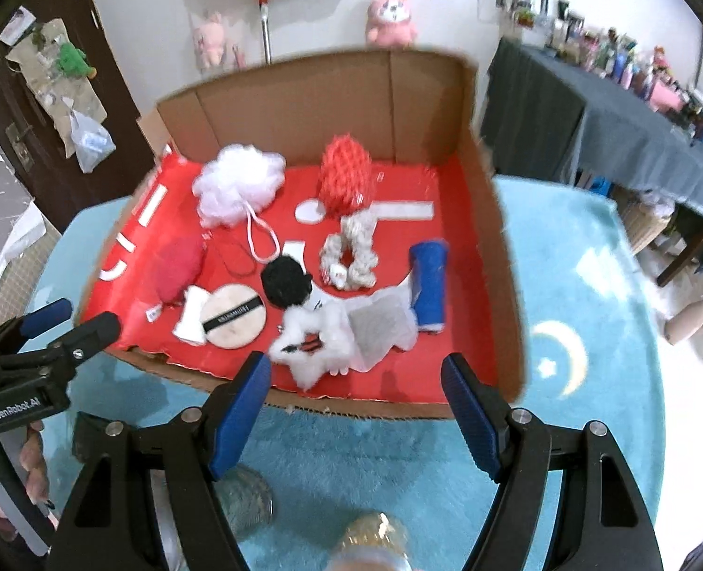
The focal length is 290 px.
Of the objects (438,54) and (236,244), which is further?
(236,244)

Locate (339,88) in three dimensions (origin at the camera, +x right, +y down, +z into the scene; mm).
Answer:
(-12, -191, 235)

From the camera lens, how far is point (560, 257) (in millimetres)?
227

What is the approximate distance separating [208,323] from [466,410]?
0.195 m

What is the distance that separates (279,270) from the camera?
212 mm

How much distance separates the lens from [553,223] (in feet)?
0.817

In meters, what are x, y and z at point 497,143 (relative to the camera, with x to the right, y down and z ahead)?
(0.580, -0.562, 0.947)

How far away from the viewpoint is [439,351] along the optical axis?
0.643 ft

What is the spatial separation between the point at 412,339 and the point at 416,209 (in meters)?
0.137

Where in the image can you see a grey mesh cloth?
(380, 327)

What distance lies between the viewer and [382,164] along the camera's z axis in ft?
1.010

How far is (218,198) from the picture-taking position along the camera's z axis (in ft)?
0.801

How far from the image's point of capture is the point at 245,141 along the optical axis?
0.972 ft

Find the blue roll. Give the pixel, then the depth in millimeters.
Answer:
[430, 282], 210 millimeters

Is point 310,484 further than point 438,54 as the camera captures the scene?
No

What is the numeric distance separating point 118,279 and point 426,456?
0.330 metres

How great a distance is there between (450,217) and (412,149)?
0.309 feet

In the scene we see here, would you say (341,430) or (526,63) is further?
(526,63)

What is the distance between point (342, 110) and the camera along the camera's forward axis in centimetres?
25.7
